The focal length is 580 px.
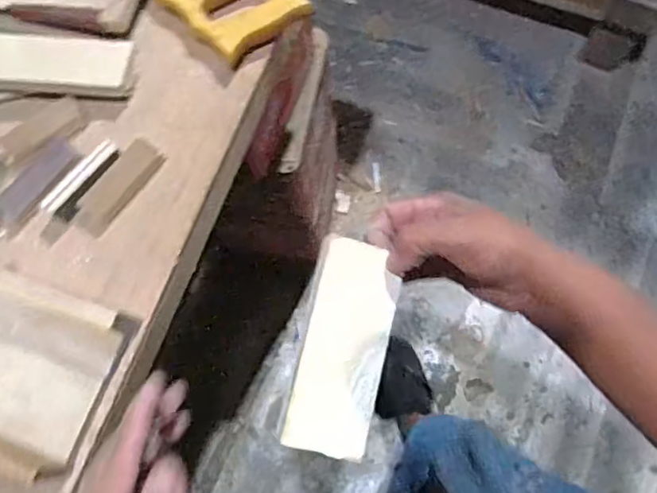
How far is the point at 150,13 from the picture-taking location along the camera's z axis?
563 mm

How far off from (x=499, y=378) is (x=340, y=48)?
0.88 metres

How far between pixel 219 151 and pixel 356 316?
23.6 centimetres

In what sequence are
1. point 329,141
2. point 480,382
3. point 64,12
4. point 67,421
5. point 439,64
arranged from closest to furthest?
point 67,421 → point 64,12 → point 329,141 → point 480,382 → point 439,64

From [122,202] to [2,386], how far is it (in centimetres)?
17.6

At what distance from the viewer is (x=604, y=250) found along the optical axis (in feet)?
4.30

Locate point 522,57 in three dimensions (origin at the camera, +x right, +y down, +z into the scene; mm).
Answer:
(469, -455, 1409)

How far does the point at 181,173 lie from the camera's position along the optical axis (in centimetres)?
52.0

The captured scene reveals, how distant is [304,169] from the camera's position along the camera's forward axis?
904mm

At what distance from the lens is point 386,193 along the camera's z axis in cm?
134.8

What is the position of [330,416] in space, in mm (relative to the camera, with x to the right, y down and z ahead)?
(1, 103, 353)

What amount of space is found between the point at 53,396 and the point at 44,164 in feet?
0.67

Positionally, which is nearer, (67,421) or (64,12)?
(67,421)

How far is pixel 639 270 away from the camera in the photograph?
1.27 meters

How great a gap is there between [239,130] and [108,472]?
1.098ft

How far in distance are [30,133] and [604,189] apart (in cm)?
119.4

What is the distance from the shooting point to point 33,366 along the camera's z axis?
0.47 meters

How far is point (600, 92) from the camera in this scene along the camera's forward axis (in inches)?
55.21

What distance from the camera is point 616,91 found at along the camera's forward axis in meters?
1.40

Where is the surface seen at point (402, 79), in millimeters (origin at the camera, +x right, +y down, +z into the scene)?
(180, -410, 1432)

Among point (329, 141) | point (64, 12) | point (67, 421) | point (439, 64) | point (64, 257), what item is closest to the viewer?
point (67, 421)

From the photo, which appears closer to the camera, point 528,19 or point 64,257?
point 64,257

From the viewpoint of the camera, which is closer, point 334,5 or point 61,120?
point 61,120
